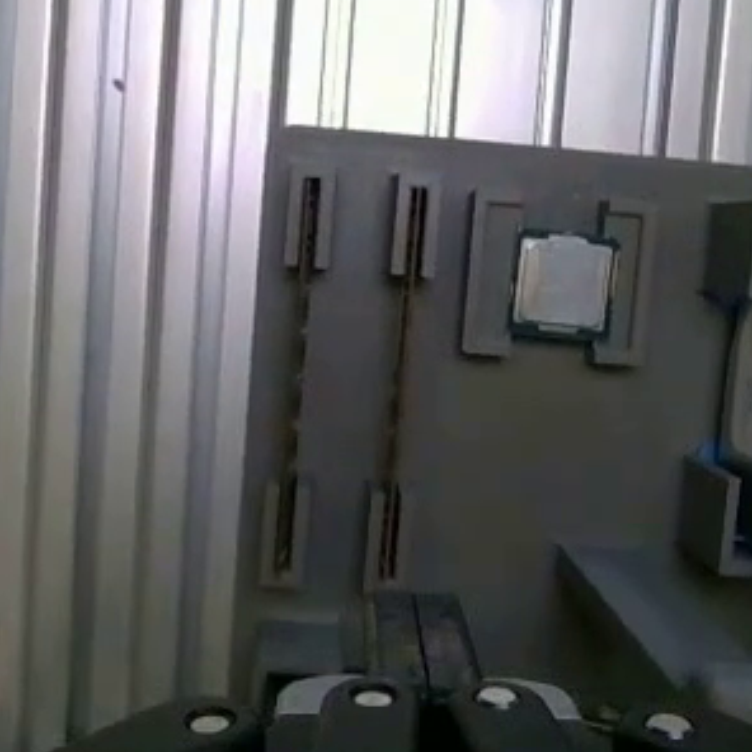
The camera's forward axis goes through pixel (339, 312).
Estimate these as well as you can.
Relative to the camera, what is the 3D location of the processor chip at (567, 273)? Give three values in cm along the axes x right, y down, z forward.
(7.9, -1.3, 34.8)
